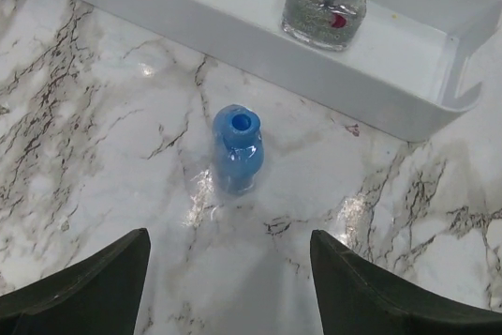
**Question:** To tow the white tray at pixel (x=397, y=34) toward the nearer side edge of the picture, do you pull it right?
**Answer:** yes

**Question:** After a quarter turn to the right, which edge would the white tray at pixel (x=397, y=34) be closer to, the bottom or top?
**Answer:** bottom

